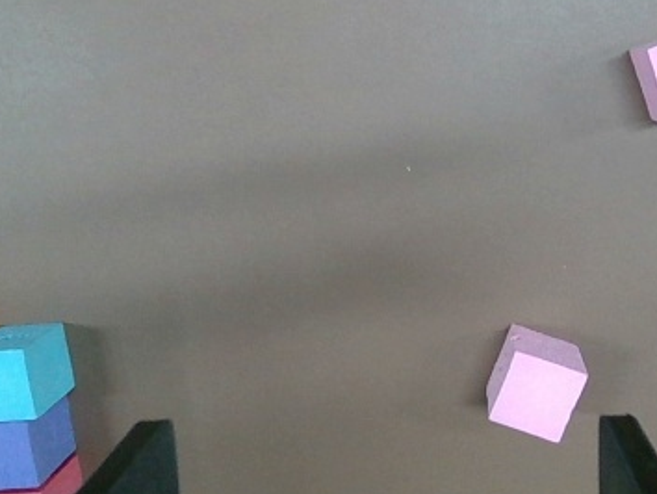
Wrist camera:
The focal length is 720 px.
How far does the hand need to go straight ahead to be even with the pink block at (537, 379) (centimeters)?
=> 37.0
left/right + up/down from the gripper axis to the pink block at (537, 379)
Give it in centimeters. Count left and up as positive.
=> (-9.1, -14.9)
